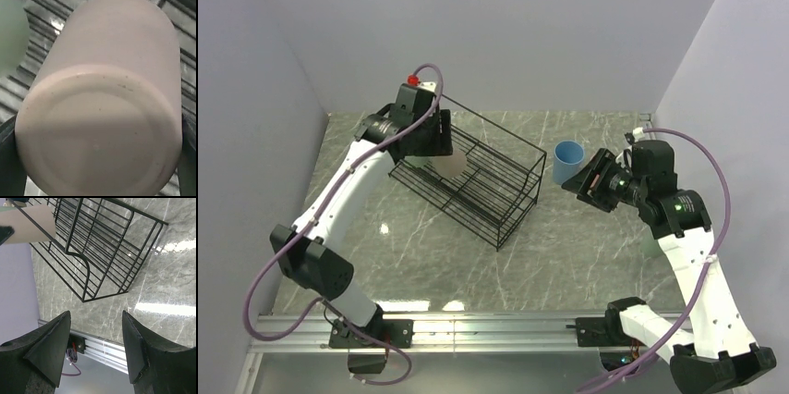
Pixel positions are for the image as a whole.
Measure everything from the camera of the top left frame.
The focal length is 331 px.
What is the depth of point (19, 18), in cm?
20.7
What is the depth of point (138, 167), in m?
0.119
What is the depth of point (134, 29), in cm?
13.7
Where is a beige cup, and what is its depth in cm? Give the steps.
Location: (103, 123)
Edge pixels: (23, 104), (181, 101)
Size in the image = √((181 - 23)² + (104 - 101)²) = 158 px
Real size ≈ 5.6 cm
Depth = focal length × real size / size in the image = 331 × 5.6 / 158 = 11.7 cm
